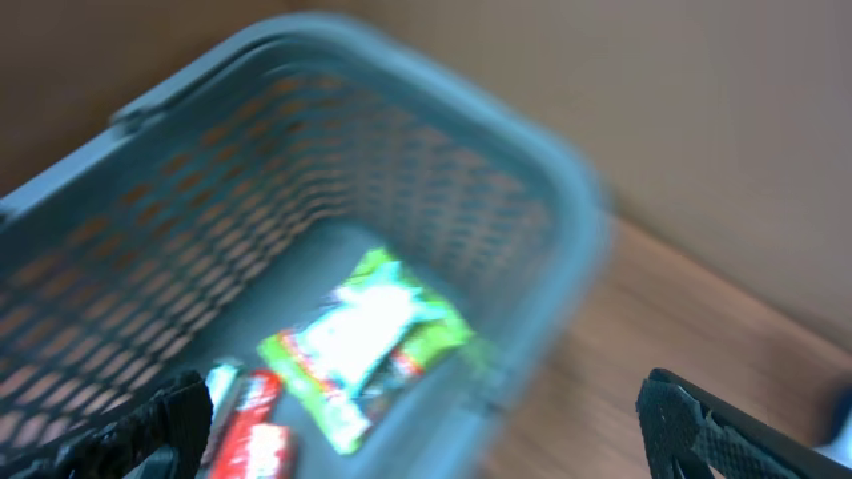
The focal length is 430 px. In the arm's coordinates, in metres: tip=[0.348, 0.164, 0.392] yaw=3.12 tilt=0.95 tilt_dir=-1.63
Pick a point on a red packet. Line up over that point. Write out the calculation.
Red packet: at (254, 433)
Where the gripper would land: (398, 455)
Offset right in the image ≈ -0.133 m
Offset up in the image ≈ 0.015 m
Image right, in the arm's axes = (cos(yaw), sin(yaw)) = (cos(3.12), sin(3.12)) = (-1.000, 0.022)
Image up, in the arm's axes = (-sin(yaw), cos(yaw)) = (-0.022, -1.000)
Move = offset right × image right + offset up × image up = -0.133 × (-1.000, 0.022) + 0.015 × (-0.022, -1.000) = (0.133, -0.018) m
Goal = tip + move = (0.348, 0.164) + (0.133, -0.018) = (0.481, 0.146) m
Distance to move = √(0.133² + (-0.018)²) = 0.134 m
Lined up already (within 0.02 m)? 0.134 ≥ 0.02, so no
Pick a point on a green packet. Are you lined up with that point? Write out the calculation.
Green packet: at (366, 338)
Where the gripper would land: (398, 455)
Offset right in the image ≈ -0.035 m
Offset up in the image ≈ 0.102 m
Image right, in the arm's axes = (cos(yaw), sin(yaw)) = (cos(3.12), sin(3.12)) = (-1.000, 0.022)
Image up, in the arm's axes = (-sin(yaw), cos(yaw)) = (-0.022, -1.000)
Move = offset right × image right + offset up × image up = -0.035 × (-1.000, 0.022) + 0.102 × (-0.022, -1.000) = (0.033, -0.103) m
Goal = tip + move = (0.348, 0.164) + (0.033, -0.103) = (0.381, 0.061) m
Distance to move = √(0.033² + (-0.103)²) = 0.108 m
Lined up (within 0.02 m)? 0.108 ≥ 0.02, so no
